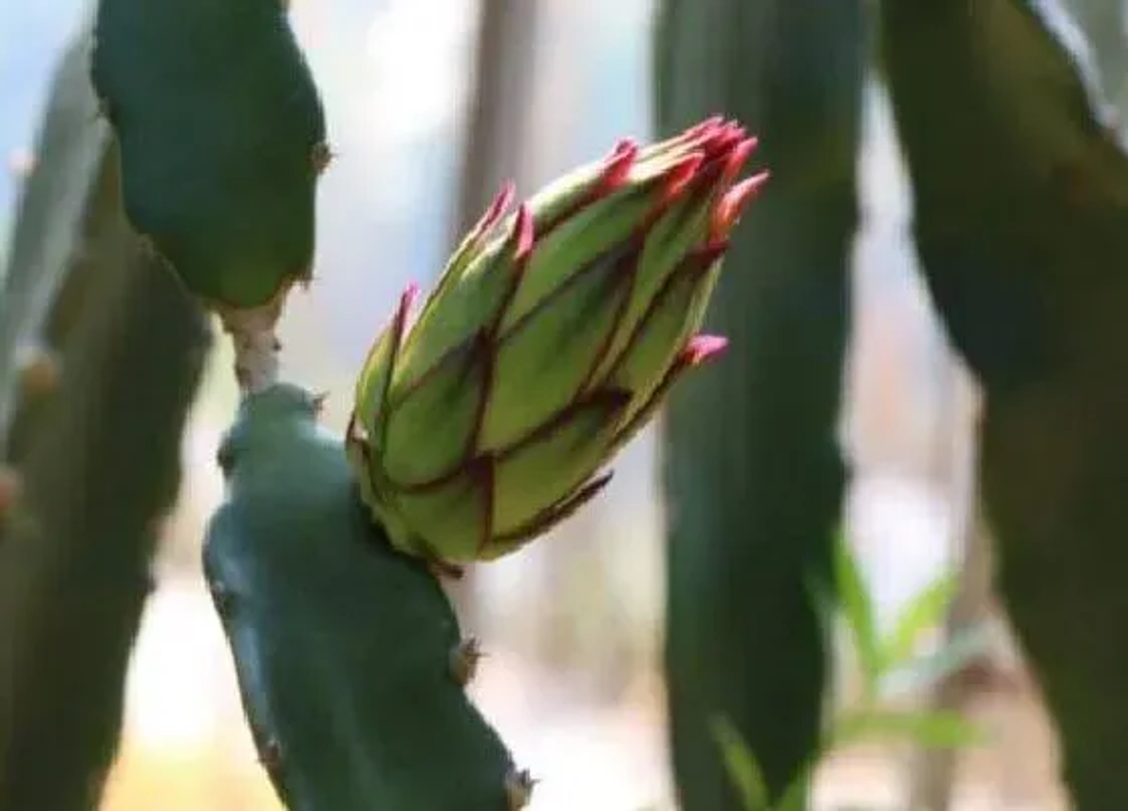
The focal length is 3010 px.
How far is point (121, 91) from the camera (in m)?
0.68
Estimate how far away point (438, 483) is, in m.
0.62
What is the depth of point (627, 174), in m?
0.61
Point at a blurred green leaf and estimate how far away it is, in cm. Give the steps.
Location: (857, 612)
Edges: (838, 534), (875, 691)
Size in the image = √((875 - 838)² + (691 - 534)²) = 161 px
True size ≈ 5.0 cm
Depth = focal length × true size / size in the image = 3010 × 5.0 / 161 = 93.5 cm
